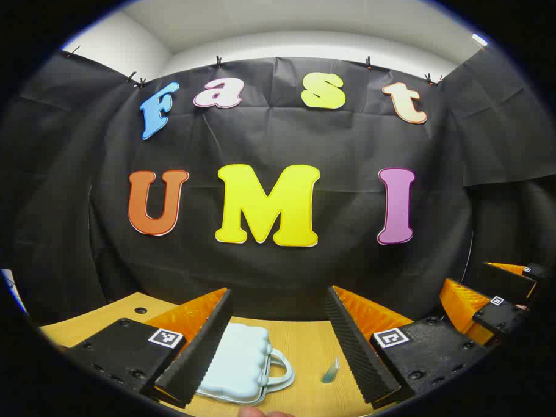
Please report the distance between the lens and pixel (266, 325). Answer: The camera is 20.8 in from pixel (266, 325).
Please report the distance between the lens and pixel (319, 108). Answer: The camera is 23.7 in from pixel (319, 108).
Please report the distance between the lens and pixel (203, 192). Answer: The camera is 23.7 in from pixel (203, 192).
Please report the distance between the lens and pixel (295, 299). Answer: The camera is 22.9 in from pixel (295, 299).
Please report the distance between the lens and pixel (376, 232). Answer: The camera is 22.7 in from pixel (376, 232).
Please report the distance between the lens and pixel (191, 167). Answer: The camera is 24.0 in from pixel (191, 167).
